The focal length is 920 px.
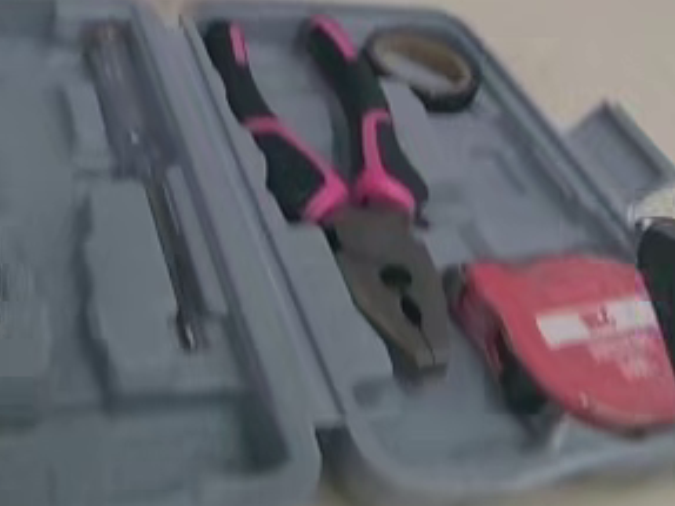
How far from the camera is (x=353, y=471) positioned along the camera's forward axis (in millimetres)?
210

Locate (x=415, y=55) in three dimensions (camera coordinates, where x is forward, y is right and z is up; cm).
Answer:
(34.9, 2.9, 7.6)

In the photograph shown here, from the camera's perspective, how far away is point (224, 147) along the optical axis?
27.0cm

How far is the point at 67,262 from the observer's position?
0.23 m

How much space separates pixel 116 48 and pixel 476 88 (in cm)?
13.1

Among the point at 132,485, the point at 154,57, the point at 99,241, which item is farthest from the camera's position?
the point at 154,57

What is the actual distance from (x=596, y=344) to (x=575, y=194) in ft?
0.24

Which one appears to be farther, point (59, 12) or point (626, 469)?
point (59, 12)

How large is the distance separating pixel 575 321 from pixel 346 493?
3.06 inches

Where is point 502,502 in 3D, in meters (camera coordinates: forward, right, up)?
(0.228, 0.038, -0.058)

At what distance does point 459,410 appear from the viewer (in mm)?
234

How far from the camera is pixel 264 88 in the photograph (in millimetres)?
309

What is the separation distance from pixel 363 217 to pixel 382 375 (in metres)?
0.05

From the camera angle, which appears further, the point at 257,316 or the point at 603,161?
the point at 603,161

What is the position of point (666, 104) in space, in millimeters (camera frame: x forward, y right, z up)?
(400, 140, 64)

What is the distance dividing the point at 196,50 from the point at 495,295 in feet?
0.41

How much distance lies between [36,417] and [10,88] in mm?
116

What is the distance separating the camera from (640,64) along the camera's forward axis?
42.3cm

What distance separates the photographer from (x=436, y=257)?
26.9cm

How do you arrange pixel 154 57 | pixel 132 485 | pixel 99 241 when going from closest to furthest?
pixel 132 485, pixel 99 241, pixel 154 57

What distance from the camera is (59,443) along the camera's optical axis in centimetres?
19.7

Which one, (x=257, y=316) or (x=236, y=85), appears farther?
(x=236, y=85)

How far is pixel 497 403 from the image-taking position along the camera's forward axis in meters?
0.24
